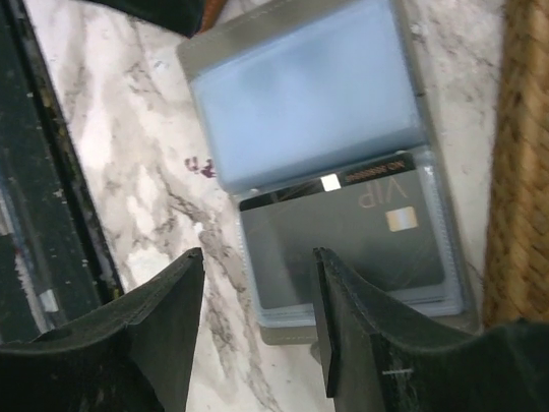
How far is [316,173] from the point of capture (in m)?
0.177

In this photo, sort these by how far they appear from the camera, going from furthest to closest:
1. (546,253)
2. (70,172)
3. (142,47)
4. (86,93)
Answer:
(70,172)
(86,93)
(142,47)
(546,253)

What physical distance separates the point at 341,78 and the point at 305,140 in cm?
2.9

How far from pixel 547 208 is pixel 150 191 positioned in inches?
7.80

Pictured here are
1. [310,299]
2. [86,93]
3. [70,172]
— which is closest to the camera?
[310,299]

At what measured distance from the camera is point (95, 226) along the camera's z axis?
26.6cm

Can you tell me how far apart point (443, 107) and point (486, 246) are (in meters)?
0.060

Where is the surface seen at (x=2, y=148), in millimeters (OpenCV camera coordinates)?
(-206, -44, 299)

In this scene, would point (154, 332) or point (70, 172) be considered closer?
point (154, 332)

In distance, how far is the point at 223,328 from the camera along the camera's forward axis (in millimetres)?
224

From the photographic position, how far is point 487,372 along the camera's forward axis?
36mm

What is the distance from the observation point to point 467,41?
6.18 inches

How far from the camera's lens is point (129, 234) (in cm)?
24.9

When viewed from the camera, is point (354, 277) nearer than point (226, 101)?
Yes

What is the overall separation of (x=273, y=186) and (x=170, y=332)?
0.099 meters

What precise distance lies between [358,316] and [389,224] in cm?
8.7

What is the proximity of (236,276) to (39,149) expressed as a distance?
180mm

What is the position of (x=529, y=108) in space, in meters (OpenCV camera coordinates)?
(0.064, -0.024, 0.098)

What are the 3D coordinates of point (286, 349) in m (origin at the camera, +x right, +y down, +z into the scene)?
(0.006, 0.075, 0.207)

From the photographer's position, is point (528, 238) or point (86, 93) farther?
point (86, 93)

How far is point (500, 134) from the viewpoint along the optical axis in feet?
0.421

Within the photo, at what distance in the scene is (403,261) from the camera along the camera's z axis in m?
0.162

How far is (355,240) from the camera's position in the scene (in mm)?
170
